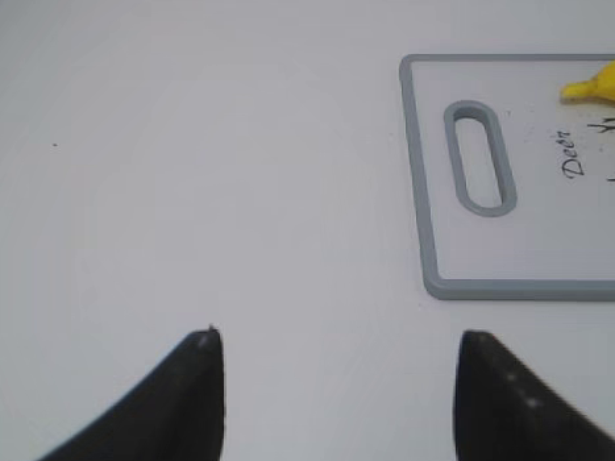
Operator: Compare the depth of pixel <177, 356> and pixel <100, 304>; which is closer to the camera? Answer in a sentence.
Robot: In the comparison between pixel <177, 356> and pixel <100, 304>, the closer to the camera is pixel <177, 356>.
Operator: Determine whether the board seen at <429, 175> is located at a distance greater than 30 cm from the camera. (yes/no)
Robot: yes
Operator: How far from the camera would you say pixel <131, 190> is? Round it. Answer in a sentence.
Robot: The depth of pixel <131, 190> is 44 cm.
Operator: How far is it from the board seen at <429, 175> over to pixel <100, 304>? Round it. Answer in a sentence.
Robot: Pixel <100, 304> lies at a distance from the board seen at <429, 175> of about 23 cm.
